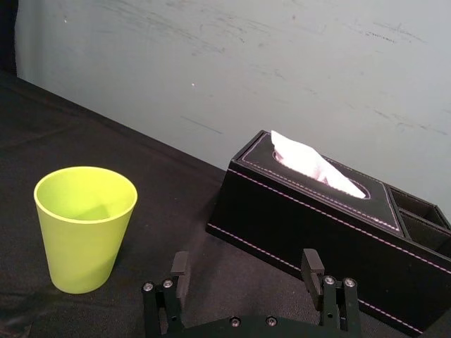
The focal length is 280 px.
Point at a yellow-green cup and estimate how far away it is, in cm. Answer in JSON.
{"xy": [85, 203], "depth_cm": 21.7}
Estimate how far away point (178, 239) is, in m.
0.292
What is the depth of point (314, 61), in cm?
57.3
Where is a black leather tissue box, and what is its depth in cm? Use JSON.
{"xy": [385, 239], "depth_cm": 24.5}
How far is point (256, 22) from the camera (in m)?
0.584
